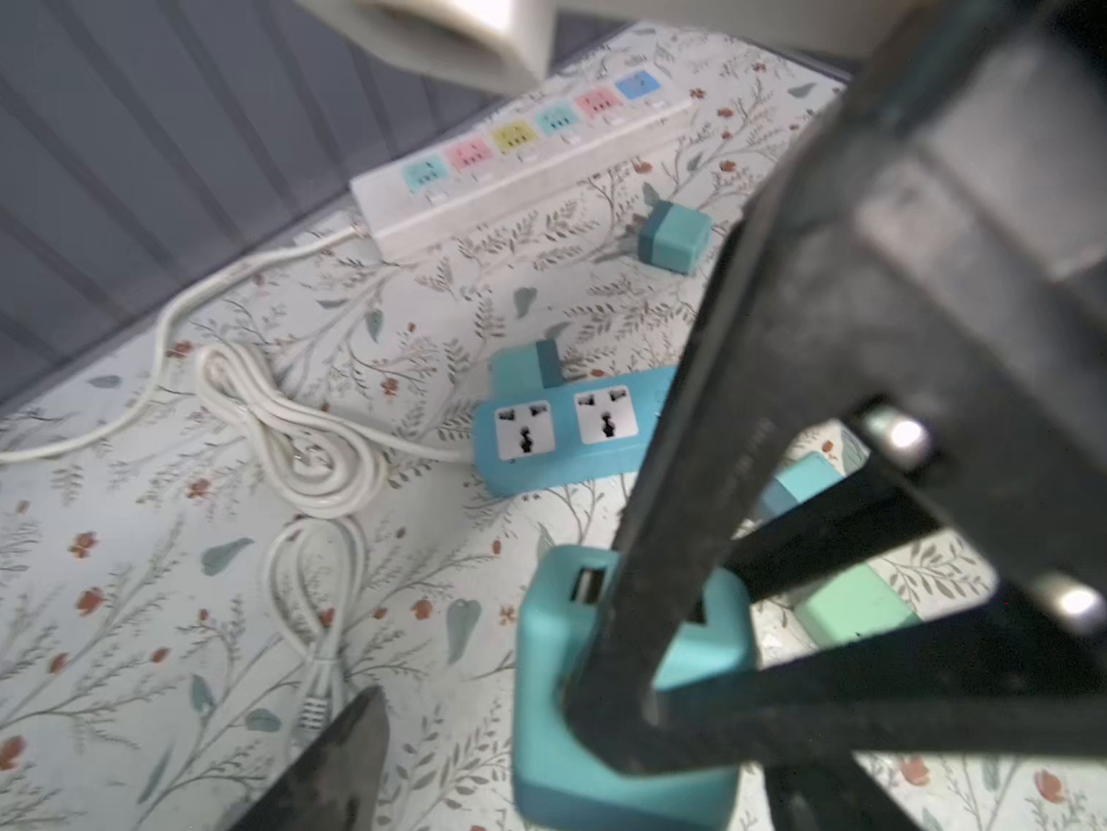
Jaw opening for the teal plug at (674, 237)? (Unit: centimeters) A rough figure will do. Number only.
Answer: 5
